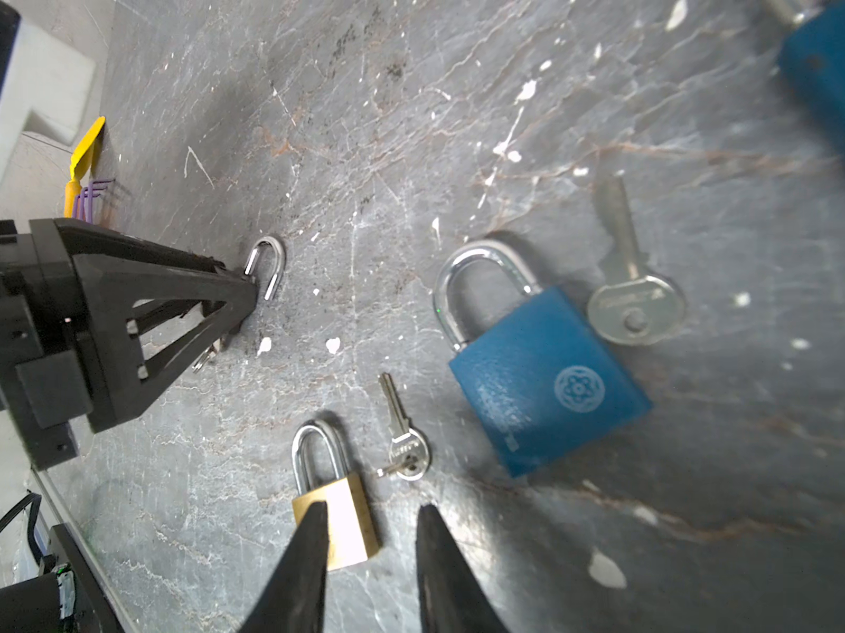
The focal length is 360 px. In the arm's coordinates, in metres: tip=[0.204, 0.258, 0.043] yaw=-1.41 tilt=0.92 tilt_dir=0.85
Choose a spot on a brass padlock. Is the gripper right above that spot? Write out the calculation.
Brass padlock: pixel (354, 546)
Going straight down, the gripper lands at: (432, 491)
Offset right in the picture ≈ -0.028 m
Offset up in the picture ≈ -0.020 m
Picture right, in the arm's axes = (cos(yaw), sin(yaw)) = (cos(-1.41), sin(-1.41)) = (0.160, -0.987)
Picture up, in the arm's axes = (-sin(yaw), cos(yaw)) = (0.987, 0.160)
Move = offset right · picture right + offset up · picture up = -0.028 · (0.160, -0.987) + (-0.020) · (0.987, 0.160) = (-0.024, 0.024) m
Target = tip + move = (0.204, 0.258) + (-0.024, 0.024) = (0.180, 0.282) m
Distance to move = √((-0.024)² + 0.024²) = 0.034 m
Lined up (within 0.02 m)? 0.034 ≥ 0.02, so no
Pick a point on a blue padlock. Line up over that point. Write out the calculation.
Blue padlock: pixel (547, 387)
Going straight down, the gripper lands at: (432, 491)
Offset right in the picture ≈ 0.043 m
Offset up in the picture ≈ 0.032 m
Picture right, in the arm's axes = (cos(yaw), sin(yaw)) = (cos(-1.41), sin(-1.41)) = (0.160, -0.987)
Picture up, in the arm's axes = (-sin(yaw), cos(yaw)) = (0.987, 0.160)
Move = offset right · picture right + offset up · picture up = 0.043 · (0.160, -0.987) + 0.032 · (0.987, 0.160) = (0.038, -0.037) m
Target = tip + move = (0.204, 0.258) + (0.038, -0.037) = (0.242, 0.221) m
Distance to move = √(0.038² + (-0.037)²) = 0.053 m
Lined up to begin with (within 0.02 m)? 0.053 ≥ 0.02, so no
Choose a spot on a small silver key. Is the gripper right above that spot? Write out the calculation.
Small silver key: pixel (639, 306)
Going straight down, the gripper lands at: (432, 491)
Offset right in the picture ≈ 0.063 m
Offset up in the picture ≈ 0.051 m
Picture right, in the arm's axes = (cos(yaw), sin(yaw)) = (cos(-1.41), sin(-1.41)) = (0.160, -0.987)
Picture up, in the arm's axes = (-sin(yaw), cos(yaw)) = (0.987, 0.160)
Move = offset right · picture right + offset up · picture up = 0.063 · (0.160, -0.987) + 0.051 · (0.987, 0.160) = (0.060, -0.054) m
Target = tip + move = (0.204, 0.258) + (0.060, -0.054) = (0.264, 0.204) m
Distance to move = √(0.060² + (-0.054)²) = 0.081 m
Lined up (within 0.02 m)? 0.081 ≥ 0.02, so no
